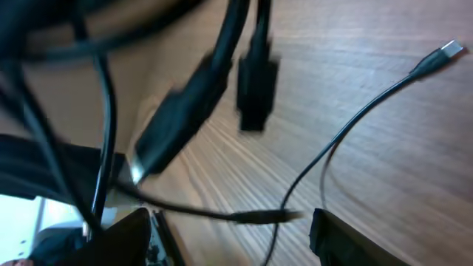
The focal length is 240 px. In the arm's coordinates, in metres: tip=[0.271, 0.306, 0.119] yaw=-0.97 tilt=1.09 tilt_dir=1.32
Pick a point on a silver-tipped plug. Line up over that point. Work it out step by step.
Silver-tipped plug: at (447, 50)
Spot straight below the gripper: (375, 214)
Error right in the picture ≈ 0.061 m
Error up in the picture ≈ 0.102 m
Picture right, in the arm's axes = (cos(yaw), sin(yaw)) = (cos(-0.97), sin(-0.97)) = (0.565, -0.825)
Picture up, in the arm's axes = (-sin(yaw), cos(yaw)) = (0.825, 0.565)
Move = error right * picture right + error up * picture up = 0.061 * (0.565, -0.825) + 0.102 * (0.825, 0.565) = (0.119, 0.007) m
Goal = tip + move = (0.271, 0.306) + (0.119, 0.007) = (0.390, 0.313) m
Distance to move = sqrt(0.119^2 + 0.007^2) = 0.119 m
Lined up before the move (within 0.02 m)? 0.119 >= 0.02, so no
